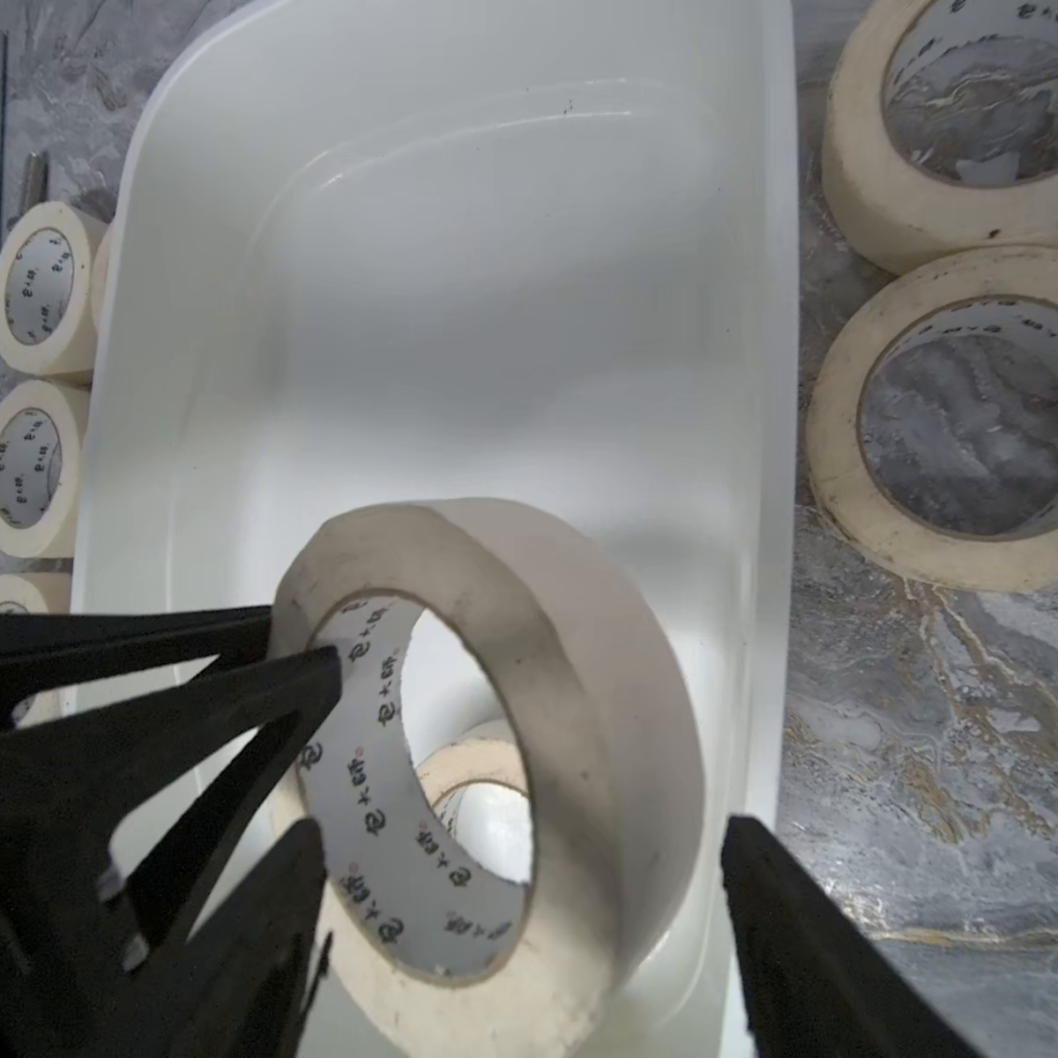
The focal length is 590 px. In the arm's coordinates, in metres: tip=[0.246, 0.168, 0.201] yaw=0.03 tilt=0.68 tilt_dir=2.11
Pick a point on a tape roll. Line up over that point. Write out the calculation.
Tape roll: at (929, 207)
Spot straight below the gripper: (561, 824)
Offset right in the picture ≈ 0.098 m
Offset up in the picture ≈ 0.174 m
Picture right, in the arm's axes = (cos(yaw), sin(yaw)) = (cos(0.03), sin(0.03)) = (1.000, 0.030)
Picture up, in the arm's axes = (-sin(yaw), cos(yaw)) = (-0.030, 1.000)
Move = offset right · picture right + offset up · picture up = 0.098 · (1.000, 0.030) + 0.174 · (-0.030, 1.000) = (0.093, 0.177) m
Target = tip + move = (0.246, 0.168) + (0.093, 0.177) = (0.339, 0.345) m
Distance to move = √(0.093² + 0.177²) = 0.200 m
Lined up before moving (within 0.02 m)? 0.200 ≥ 0.02, so no
